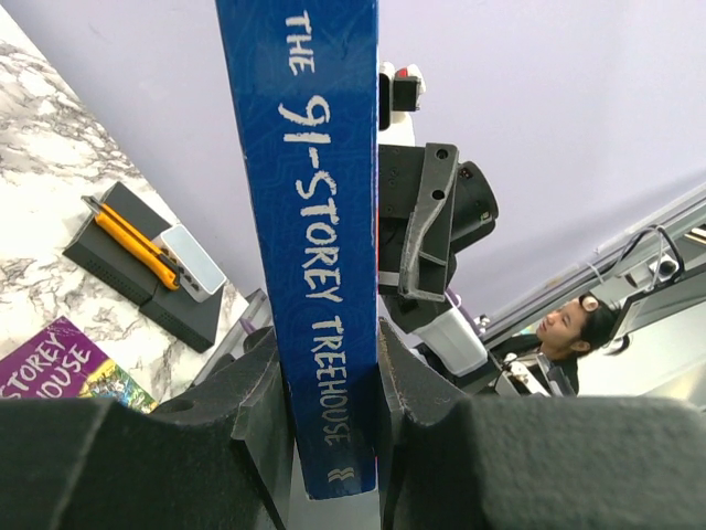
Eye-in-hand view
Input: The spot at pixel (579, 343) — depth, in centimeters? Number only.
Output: 147.4
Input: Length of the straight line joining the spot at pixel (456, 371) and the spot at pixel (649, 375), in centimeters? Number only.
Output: 260.4
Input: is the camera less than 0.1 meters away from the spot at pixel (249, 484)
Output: Yes.
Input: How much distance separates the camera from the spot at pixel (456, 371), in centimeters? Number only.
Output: 55.2
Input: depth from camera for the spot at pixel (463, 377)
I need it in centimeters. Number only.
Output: 56.3
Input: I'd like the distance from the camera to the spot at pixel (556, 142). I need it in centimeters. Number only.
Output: 68.4
